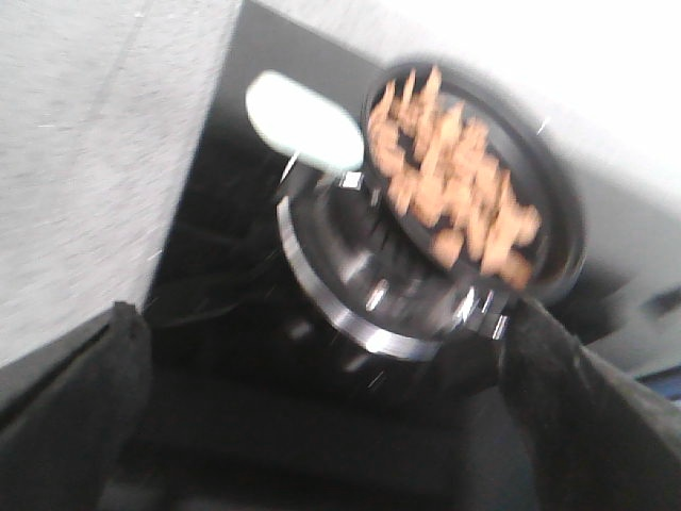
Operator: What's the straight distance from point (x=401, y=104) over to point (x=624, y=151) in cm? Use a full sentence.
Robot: Between point (x=401, y=104) and point (x=624, y=151), the distance is 43.3 centimeters.
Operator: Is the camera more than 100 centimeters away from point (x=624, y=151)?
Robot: Nope
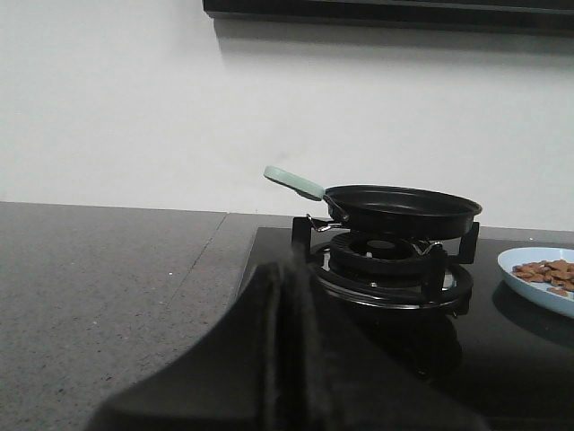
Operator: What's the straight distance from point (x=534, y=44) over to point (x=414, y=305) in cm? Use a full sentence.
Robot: Between point (x=534, y=44) and point (x=414, y=305), the distance is 51.6 centimeters.
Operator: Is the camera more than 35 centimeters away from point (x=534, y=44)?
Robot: Yep
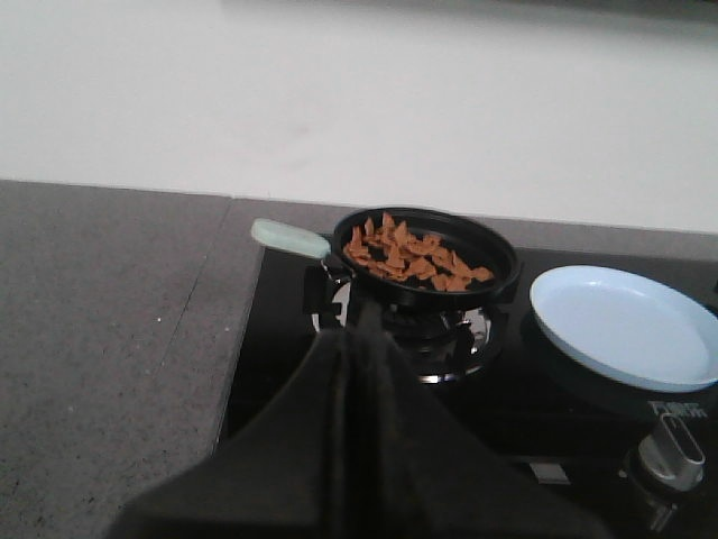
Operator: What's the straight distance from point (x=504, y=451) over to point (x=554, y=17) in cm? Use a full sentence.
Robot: Between point (x=504, y=451) and point (x=554, y=17), the distance is 50.7 centimeters.
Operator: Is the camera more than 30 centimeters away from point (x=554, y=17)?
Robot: Yep
